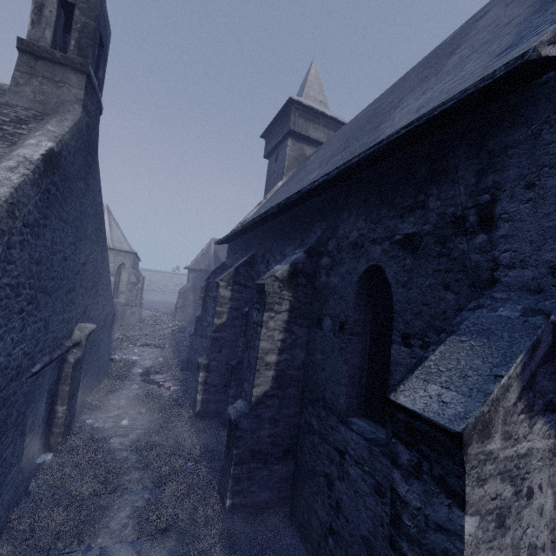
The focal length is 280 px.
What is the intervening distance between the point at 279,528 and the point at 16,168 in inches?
302

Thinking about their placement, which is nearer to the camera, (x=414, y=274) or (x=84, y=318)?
(x=414, y=274)

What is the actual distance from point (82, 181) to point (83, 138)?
1004 mm

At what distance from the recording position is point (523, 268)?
269 centimetres

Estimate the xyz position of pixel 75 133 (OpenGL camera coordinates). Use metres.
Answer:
(-4.41, 3.15, -6.05)

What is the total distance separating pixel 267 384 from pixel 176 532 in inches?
122

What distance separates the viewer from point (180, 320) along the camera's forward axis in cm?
3494

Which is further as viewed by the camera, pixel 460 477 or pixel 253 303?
pixel 253 303

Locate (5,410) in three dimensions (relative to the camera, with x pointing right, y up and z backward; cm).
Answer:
(-413, -201, -422)

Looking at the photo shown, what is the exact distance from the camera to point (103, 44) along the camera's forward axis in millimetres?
7742

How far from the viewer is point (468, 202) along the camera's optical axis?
10.7 ft

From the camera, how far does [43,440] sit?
683cm

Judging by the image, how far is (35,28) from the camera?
6332 millimetres

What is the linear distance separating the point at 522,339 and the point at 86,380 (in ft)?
39.7

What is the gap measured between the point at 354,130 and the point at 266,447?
938 centimetres

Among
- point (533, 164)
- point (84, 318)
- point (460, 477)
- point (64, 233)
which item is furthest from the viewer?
point (84, 318)

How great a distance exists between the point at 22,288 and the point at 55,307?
2.24 meters

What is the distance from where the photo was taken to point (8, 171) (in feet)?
13.0

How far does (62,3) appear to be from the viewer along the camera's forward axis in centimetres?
666

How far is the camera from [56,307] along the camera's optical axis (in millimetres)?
6254

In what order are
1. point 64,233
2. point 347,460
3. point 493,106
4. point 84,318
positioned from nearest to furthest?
point 493,106, point 347,460, point 64,233, point 84,318

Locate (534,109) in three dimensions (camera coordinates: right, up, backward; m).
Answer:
(2.56, 1.68, -2.77)
